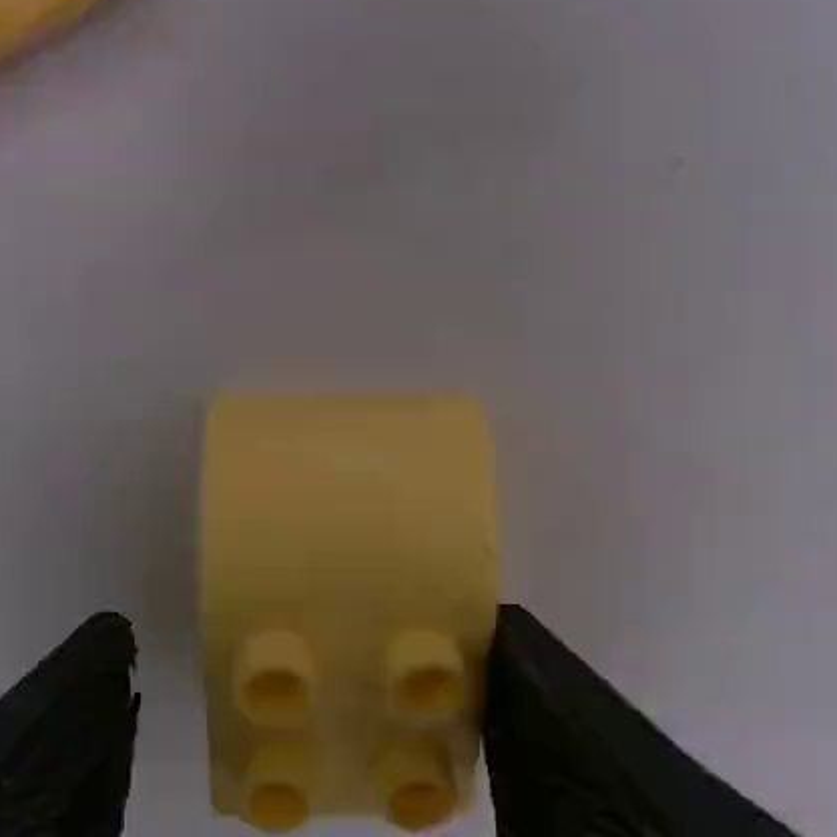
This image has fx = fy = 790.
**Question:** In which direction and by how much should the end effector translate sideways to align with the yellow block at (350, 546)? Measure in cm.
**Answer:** It comes to 0.4 cm right.

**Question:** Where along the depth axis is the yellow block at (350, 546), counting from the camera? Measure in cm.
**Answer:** Depth: 7.7 cm.

